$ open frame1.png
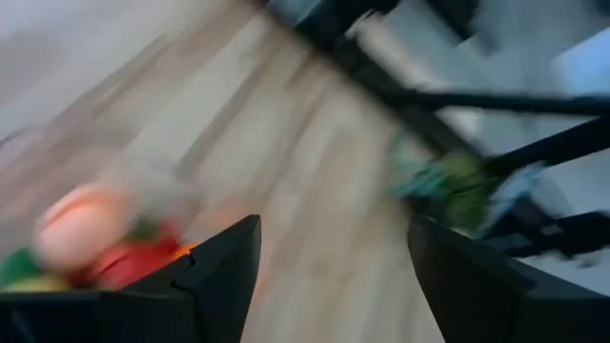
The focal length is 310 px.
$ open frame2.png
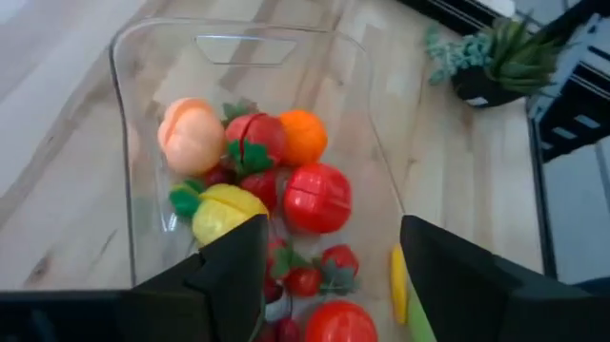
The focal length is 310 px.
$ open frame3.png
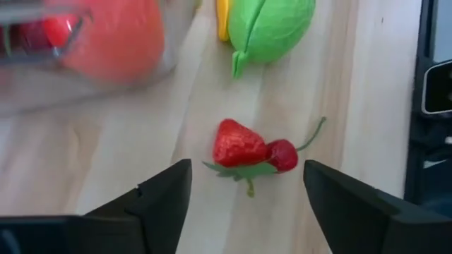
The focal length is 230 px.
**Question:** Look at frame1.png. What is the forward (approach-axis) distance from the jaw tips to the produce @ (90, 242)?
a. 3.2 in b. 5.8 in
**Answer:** a

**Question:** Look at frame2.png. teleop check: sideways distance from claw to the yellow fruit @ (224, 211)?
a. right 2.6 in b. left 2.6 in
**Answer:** b

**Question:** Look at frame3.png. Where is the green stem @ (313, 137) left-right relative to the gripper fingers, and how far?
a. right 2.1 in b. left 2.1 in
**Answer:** a

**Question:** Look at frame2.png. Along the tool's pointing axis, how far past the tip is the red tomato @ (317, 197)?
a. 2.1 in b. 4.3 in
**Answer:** b

